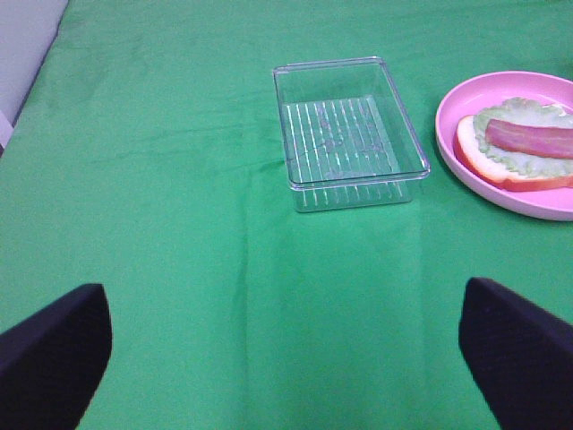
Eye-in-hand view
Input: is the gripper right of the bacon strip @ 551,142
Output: No
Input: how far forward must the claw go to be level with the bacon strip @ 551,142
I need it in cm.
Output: 33.7
